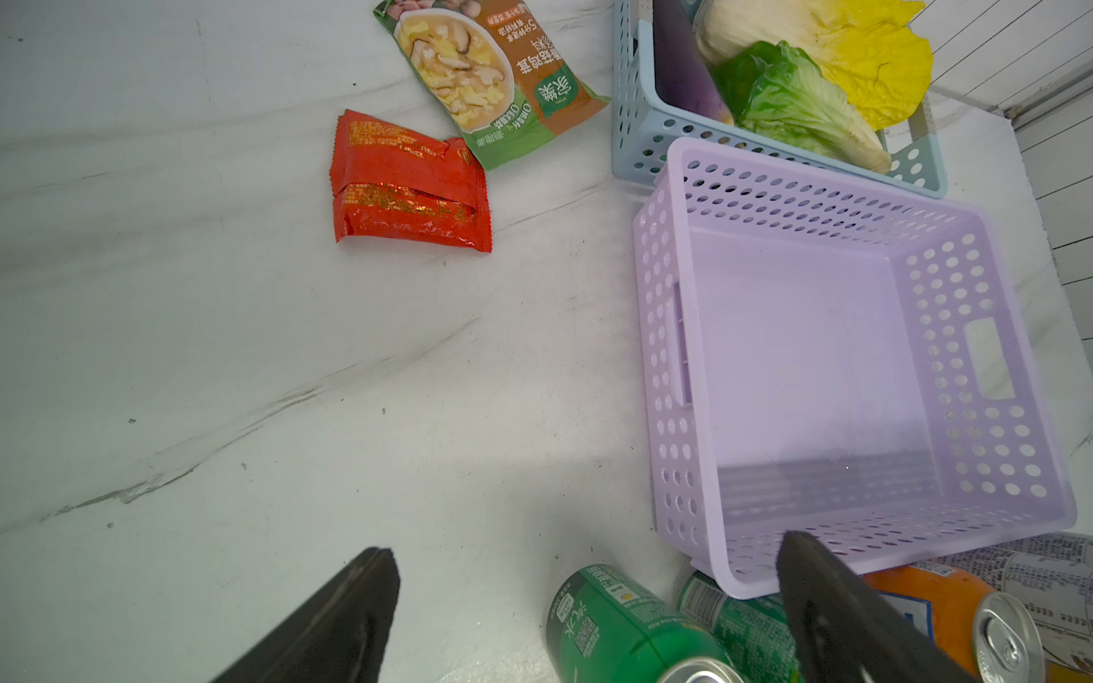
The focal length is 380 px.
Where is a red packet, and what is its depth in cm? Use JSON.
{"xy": [407, 183], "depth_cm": 24.4}
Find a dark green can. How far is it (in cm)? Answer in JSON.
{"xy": [620, 636], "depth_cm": 17.3}
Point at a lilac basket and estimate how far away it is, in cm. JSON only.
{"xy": [848, 411], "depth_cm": 35.4}
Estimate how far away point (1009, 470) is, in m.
0.300
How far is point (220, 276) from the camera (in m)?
0.221
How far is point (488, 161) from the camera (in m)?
0.278
